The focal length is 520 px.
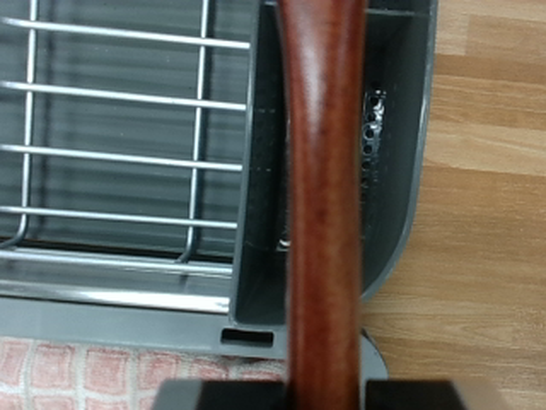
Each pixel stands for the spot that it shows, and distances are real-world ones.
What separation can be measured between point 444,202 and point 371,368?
0.15m

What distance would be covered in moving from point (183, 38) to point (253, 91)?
115 millimetres

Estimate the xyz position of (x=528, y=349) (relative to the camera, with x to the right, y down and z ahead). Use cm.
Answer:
(15.4, 9.1, 32.9)

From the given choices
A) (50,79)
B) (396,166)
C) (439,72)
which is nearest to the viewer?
(396,166)

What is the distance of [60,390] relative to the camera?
22.4 cm

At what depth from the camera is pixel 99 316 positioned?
20.2 cm

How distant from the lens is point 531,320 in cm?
32.7

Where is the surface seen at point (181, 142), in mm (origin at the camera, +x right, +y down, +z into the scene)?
(-54, -33, 281)

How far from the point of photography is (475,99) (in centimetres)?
31.3

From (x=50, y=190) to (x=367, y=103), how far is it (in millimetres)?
174

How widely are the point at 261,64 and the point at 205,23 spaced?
109 mm

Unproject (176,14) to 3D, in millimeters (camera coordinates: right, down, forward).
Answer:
(-55, -99, 274)

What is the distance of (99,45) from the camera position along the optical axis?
0.906ft

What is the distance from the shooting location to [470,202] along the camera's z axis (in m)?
0.32

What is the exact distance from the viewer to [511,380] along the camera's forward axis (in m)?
0.33

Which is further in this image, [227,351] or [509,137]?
[509,137]

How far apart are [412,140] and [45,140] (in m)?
0.20

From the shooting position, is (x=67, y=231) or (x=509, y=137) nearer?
(x=67, y=231)

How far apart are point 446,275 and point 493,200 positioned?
0.05 metres

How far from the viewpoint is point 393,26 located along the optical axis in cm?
18.0

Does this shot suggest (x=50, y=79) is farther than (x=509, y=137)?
No

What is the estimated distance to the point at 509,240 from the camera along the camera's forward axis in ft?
1.05

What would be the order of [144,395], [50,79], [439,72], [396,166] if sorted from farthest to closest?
[439,72] > [50,79] > [144,395] > [396,166]
